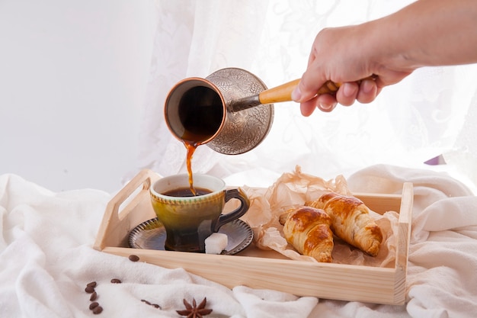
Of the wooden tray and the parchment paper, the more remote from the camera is the parchment paper.
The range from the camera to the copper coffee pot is 101.8 cm.
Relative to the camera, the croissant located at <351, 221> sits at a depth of 101.0 cm.
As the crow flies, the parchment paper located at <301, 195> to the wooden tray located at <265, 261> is 18.4 cm.
